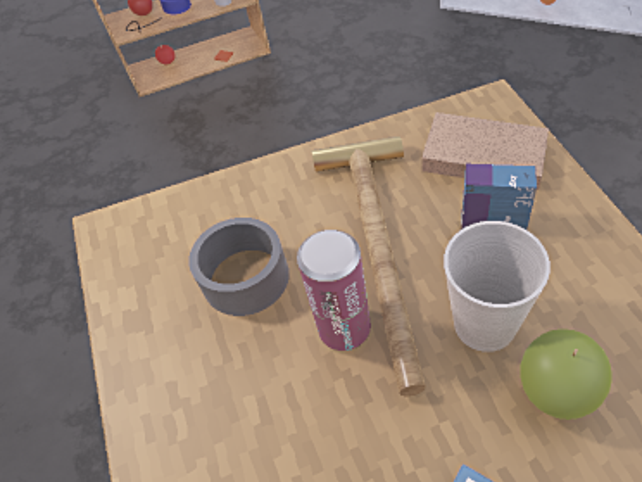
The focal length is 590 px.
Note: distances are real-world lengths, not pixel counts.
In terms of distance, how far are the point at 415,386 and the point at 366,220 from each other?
20.1cm

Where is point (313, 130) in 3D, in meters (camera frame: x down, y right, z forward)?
(-0.391, -0.024, 2.103)

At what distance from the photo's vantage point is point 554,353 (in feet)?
1.554

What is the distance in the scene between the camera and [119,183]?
6.755 ft

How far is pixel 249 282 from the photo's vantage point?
590 mm

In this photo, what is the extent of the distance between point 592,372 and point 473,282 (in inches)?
5.91

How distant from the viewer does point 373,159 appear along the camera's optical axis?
2.359 feet

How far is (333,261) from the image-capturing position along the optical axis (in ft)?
1.591

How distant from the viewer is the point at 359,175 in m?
0.689

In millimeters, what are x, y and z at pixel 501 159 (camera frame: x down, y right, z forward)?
(-97, 213, 675)

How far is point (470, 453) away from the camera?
50.4 centimetres

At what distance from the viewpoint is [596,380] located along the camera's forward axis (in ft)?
1.507

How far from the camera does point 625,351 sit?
1.760 ft

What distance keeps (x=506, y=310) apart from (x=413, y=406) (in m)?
0.136

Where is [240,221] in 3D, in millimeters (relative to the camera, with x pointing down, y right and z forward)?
(-20, -83, 639)
